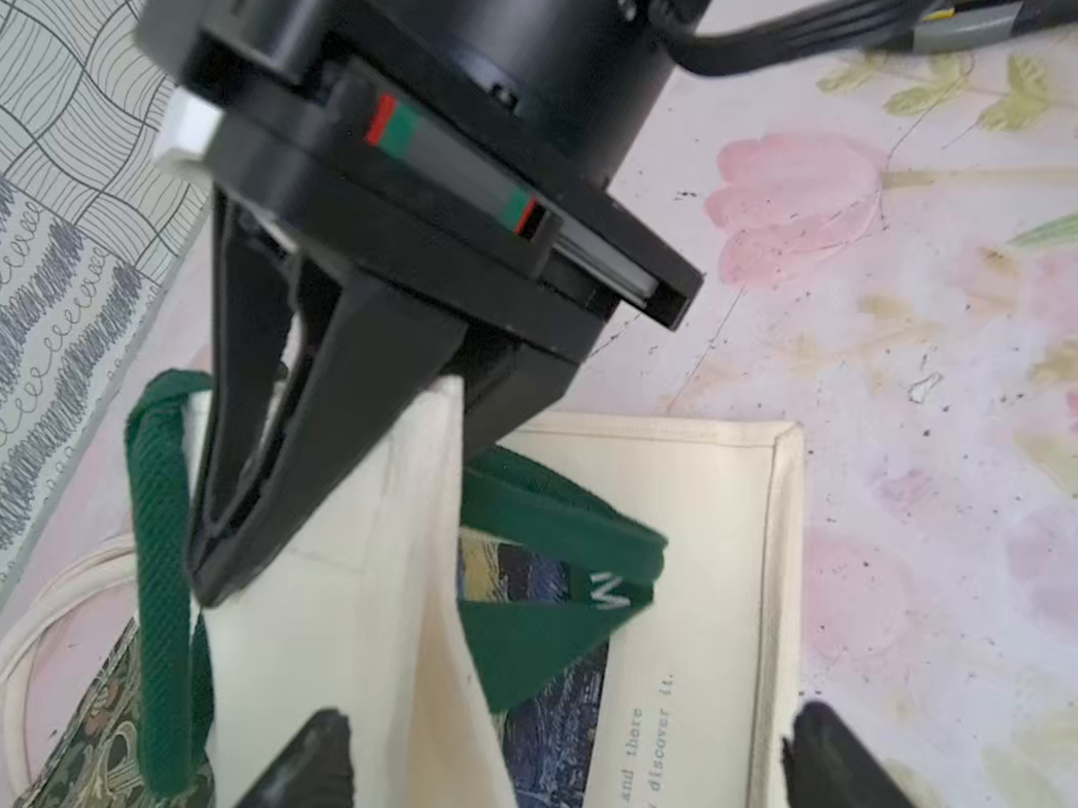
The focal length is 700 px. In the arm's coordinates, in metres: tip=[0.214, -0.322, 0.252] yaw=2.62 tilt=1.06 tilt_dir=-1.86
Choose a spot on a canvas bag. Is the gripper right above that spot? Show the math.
Canvas bag: at (388, 587)
Spot straight below the gripper: (791, 783)
Error right in the image ~ -0.033 m
Error up in the image ~ 0.024 m
Image right, in the arm's axes = (cos(yaw), sin(yaw)) = (cos(2.62), sin(2.62)) = (-0.867, 0.498)
Image up, in the arm's axes = (-sin(yaw), cos(yaw)) = (-0.498, -0.867)
Move = error right * image right + error up * image up = -0.033 * (-0.867, 0.498) + 0.024 * (-0.498, -0.867) = (0.017, -0.037) m
Target = tip + move = (0.214, -0.322) + (0.017, -0.037) = (0.231, -0.359) m
Length of the move = sqrt(0.017**2 + (-0.037)**2) = 0.041 m
Lined up (within 0.02 m)? 0.041 >= 0.02, so no
